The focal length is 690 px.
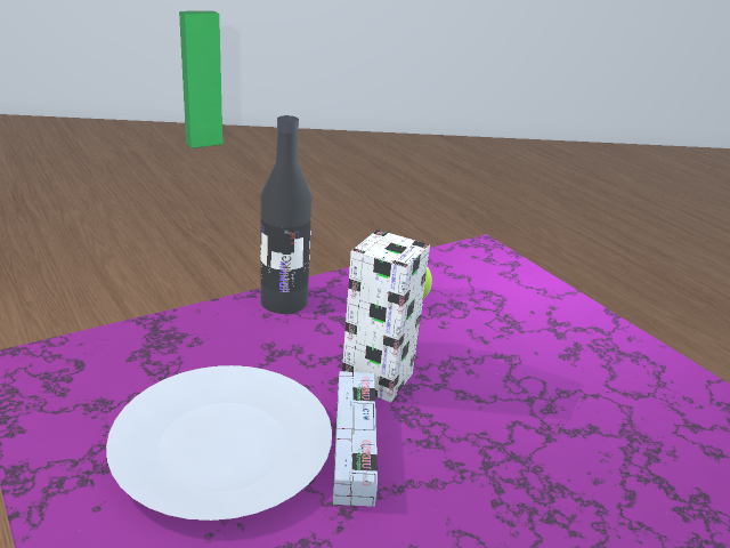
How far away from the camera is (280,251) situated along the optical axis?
102.8cm

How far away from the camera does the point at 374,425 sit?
2.681ft

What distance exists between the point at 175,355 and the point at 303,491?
308 mm

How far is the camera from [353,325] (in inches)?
35.00

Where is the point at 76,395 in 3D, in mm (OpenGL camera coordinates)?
(-368, -155, -880)

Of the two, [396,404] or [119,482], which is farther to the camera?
[396,404]

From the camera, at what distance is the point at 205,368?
35.94 inches

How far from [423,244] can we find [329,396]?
0.24 meters

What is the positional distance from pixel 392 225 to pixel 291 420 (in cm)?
210.8

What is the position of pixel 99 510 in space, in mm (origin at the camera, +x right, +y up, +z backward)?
(-279, -249, -726)

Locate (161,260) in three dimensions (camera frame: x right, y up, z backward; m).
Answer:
(-0.740, 0.048, -2.506)

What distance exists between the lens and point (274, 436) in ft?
2.74

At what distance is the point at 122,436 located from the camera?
79.8 cm

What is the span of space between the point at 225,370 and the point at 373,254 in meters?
0.26

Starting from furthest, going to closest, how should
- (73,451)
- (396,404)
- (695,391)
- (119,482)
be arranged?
(695,391), (396,404), (73,451), (119,482)

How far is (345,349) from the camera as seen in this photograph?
91.2 centimetres

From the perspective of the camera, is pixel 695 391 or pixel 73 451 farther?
pixel 695 391

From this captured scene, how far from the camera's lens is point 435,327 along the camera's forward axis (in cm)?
108.2

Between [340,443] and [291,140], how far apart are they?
16.88 inches

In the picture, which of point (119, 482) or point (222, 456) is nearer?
point (119, 482)

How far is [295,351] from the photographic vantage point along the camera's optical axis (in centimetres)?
99.9

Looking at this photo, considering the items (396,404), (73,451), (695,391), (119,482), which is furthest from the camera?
(695,391)

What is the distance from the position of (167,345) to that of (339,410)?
30.1cm
